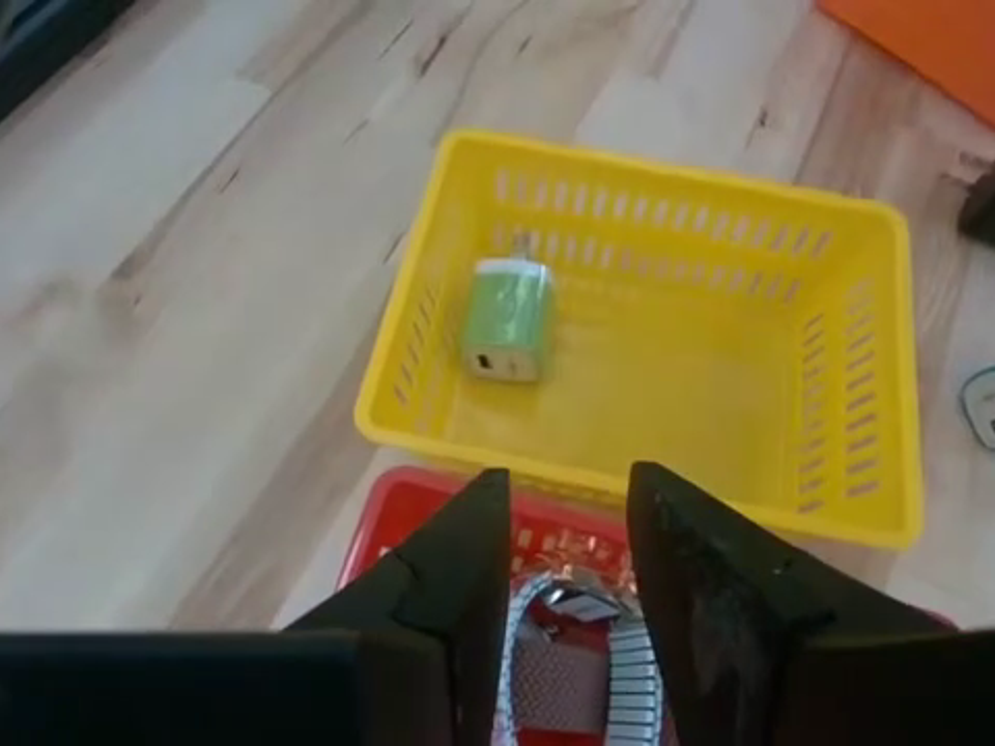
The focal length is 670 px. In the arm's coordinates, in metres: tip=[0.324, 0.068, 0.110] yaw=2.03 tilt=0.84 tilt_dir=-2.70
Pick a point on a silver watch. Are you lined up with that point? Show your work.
Silver watch: at (560, 635)
Going straight down, the gripper lands at: (547, 594)
Gap right in the image ≈ 0.005 m
Gap up in the image ≈ -0.008 m
Image right, in the arm's axes = (cos(yaw), sin(yaw)) = (cos(2.03), sin(2.03)) = (-0.443, 0.896)
Image up, in the arm's axes = (-sin(yaw), cos(yaw)) = (-0.896, -0.443)
Move = gap right · image right + gap up · image up = 0.005 · (-0.443, 0.896) + (-0.008) · (-0.896, -0.443) = (0.005, 0.008) m
Goal = tip + move = (0.324, 0.068) + (0.005, 0.008) = (0.329, 0.076) m
Distance to move = √(0.005² + 0.008²) = 0.009 m
Lined up (within 0.02 m)? 0.009 < 0.02, so yes
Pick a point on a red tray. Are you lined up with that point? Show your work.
Red tray: at (401, 504)
Going straight down, the gripper lands at: (547, 594)
Gap right in the image ≈ -0.039 m
Gap up in the image ≈ 0.019 m
Image right, in the arm's axes = (cos(yaw), sin(yaw)) = (cos(2.03), sin(2.03)) = (-0.443, 0.896)
Image up, in the arm's axes = (-sin(yaw), cos(yaw)) = (-0.896, -0.443)
Move = gap right · image right + gap up · image up = -0.039 · (-0.443, 0.896) + 0.019 · (-0.896, -0.443) = (0.000, -0.043) m
Goal = tip + move = (0.324, 0.068) + (0.000, -0.043) = (0.324, 0.025) m
Distance to move = √(0.000² + (-0.043)²) = 0.043 m
Lined up (within 0.02 m)? 0.043 ≥ 0.02, so no
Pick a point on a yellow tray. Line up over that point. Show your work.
Yellow tray: at (859, 374)
Going straight down, the gripper lands at: (547, 594)
Gap right in the image ≈ 0.099 m
Gap up in the image ≈ 0.066 m
Image right, in the arm's axes = (cos(yaw), sin(yaw)) = (cos(2.03), sin(2.03)) = (-0.443, 0.896)
Image up, in the arm's axes = (-sin(yaw), cos(yaw)) = (-0.896, -0.443)
Move = gap right · image right + gap up · image up = 0.099 · (-0.443, 0.896) + 0.066 · (-0.896, -0.443) = (-0.103, 0.059) m
Goal = tip + move = (0.324, 0.068) + (-0.103, 0.059) = (0.221, 0.127) m
Distance to move = √((-0.103)² + 0.059²) = 0.119 m
Lined up before moving (within 0.02 m)? 0.119 ≥ 0.02, so no
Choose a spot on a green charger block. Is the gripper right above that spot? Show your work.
Green charger block: at (508, 322)
Going straight down, the gripper lands at: (547, 594)
Gap right in the image ≈ -0.010 m
Gap up in the image ≈ 0.088 m
Image right, in the arm's axes = (cos(yaw), sin(yaw)) = (cos(2.03), sin(2.03)) = (-0.443, 0.896)
Image up, in the arm's axes = (-sin(yaw), cos(yaw)) = (-0.896, -0.443)
Move = gap right · image right + gap up · image up = -0.010 · (-0.443, 0.896) + 0.088 · (-0.896, -0.443) = (-0.074, -0.048) m
Goal = tip + move = (0.324, 0.068) + (-0.074, -0.048) = (0.250, 0.020) m
Distance to move = √((-0.074)² + (-0.048)²) = 0.088 m
Lined up (within 0.02 m)? 0.088 ≥ 0.02, so no
